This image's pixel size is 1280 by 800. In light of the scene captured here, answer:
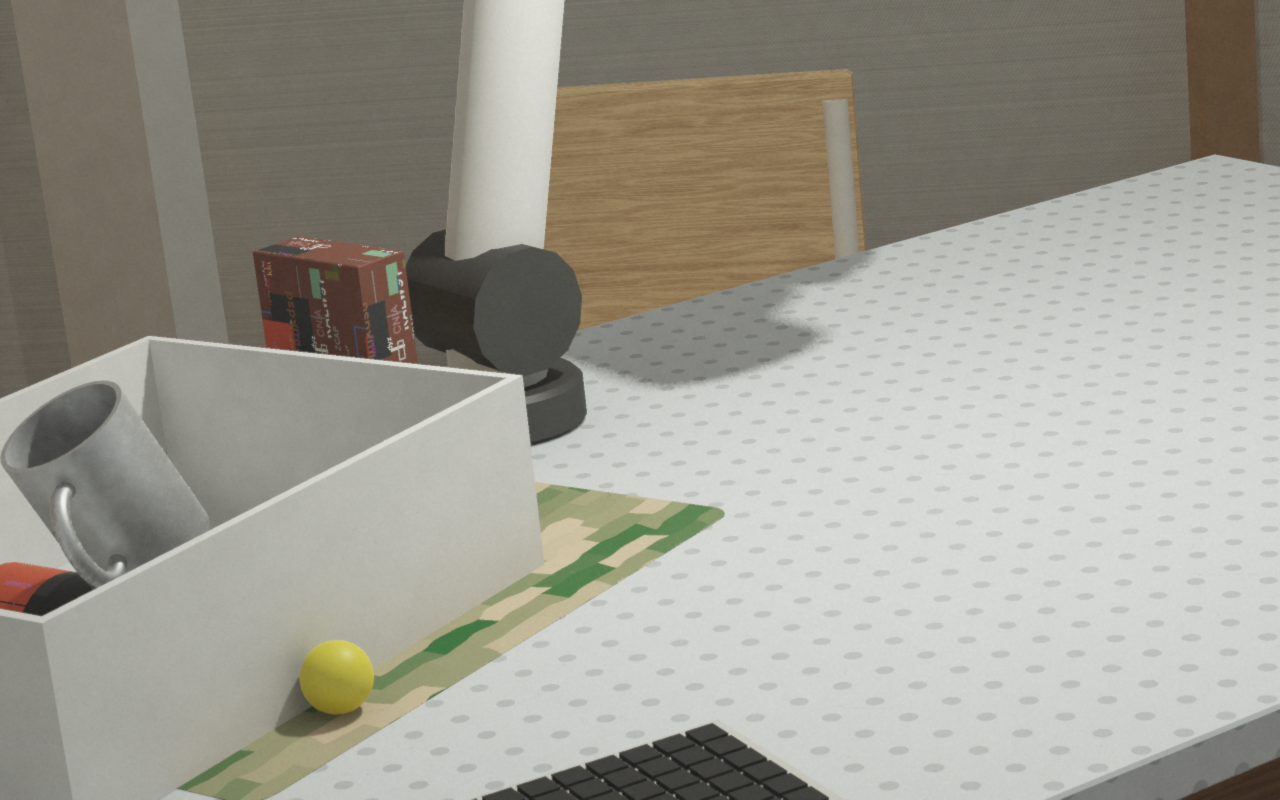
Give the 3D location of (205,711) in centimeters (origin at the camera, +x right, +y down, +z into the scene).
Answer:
(-22.6, 16.2, 151.1)

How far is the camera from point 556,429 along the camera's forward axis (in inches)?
77.83

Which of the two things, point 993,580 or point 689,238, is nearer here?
point 993,580

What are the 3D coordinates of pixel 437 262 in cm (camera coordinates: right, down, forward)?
(-13.8, -9.4, 197.9)

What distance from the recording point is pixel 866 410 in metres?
1.974

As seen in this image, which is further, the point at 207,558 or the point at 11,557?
the point at 11,557

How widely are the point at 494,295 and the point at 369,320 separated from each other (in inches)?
5.93

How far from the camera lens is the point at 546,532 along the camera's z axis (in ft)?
5.927

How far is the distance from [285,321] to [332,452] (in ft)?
0.324

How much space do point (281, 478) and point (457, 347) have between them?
0.598 ft

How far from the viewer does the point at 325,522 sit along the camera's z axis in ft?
5.178

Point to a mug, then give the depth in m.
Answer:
[101,482], 1.509 m

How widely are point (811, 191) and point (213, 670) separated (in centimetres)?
182.2

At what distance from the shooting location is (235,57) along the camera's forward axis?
193.11 inches

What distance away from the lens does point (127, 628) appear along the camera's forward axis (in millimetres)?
1456

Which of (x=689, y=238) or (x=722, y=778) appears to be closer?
(x=722, y=778)

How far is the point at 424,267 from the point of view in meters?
1.987

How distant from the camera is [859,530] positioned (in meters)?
1.757
